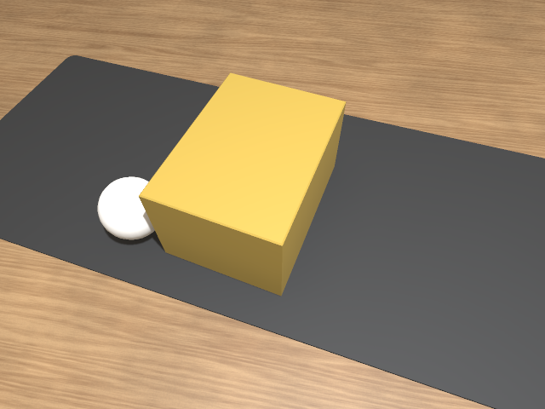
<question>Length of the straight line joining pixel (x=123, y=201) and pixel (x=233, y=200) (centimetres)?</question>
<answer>roughly 8.0cm</answer>
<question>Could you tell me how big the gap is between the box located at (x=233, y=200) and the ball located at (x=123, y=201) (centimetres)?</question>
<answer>roughly 0.8cm</answer>
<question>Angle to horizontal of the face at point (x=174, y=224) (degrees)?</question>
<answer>roughly 90 deg</answer>
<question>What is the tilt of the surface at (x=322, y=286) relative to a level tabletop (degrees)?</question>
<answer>roughly 0 deg</answer>
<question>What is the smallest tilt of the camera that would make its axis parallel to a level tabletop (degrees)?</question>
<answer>roughly 55 deg</answer>
